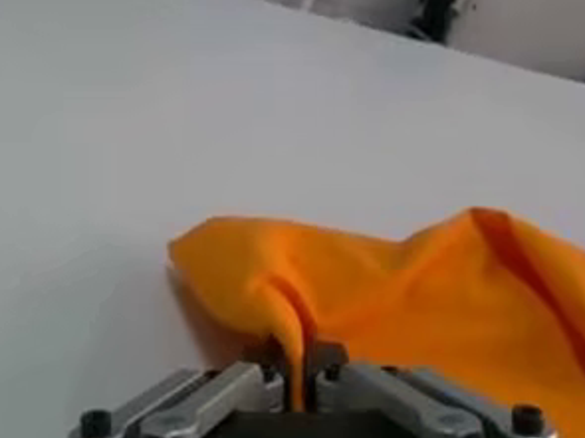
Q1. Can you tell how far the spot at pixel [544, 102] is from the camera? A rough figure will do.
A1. 0.65 metres.

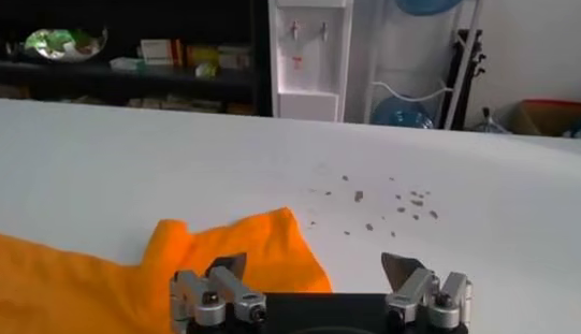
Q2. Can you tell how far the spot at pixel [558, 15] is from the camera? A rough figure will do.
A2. 1.47 metres.

